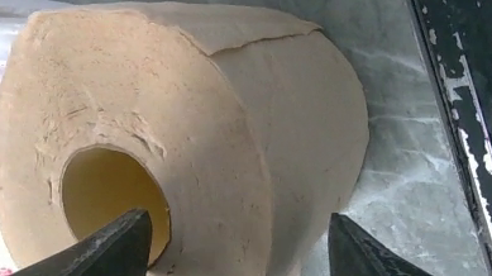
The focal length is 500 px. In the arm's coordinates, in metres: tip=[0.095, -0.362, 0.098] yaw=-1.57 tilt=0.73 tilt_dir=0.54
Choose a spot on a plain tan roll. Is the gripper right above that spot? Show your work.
Plain tan roll: at (185, 162)
Spot straight below the gripper: (263, 227)
Error right in the picture ≈ -0.013 m
Error up in the picture ≈ 0.023 m
Picture right, in the arm's axes = (cos(yaw), sin(yaw)) = (cos(-1.57), sin(-1.57)) = (0.001, -1.000)
Picture up, in the arm's axes = (-sin(yaw), cos(yaw)) = (1.000, 0.001)
Move = error right × picture right + error up × picture up = -0.013 × (0.001, -1.000) + 0.023 × (1.000, 0.001) = (0.023, 0.013) m
Target = tip + move = (0.095, -0.362) + (0.023, 0.013) = (0.118, -0.349) m
Length of the move = √(0.023² + 0.013²) = 0.026 m
Lined up (within 0.02 m)? 0.026 ≥ 0.02, so no
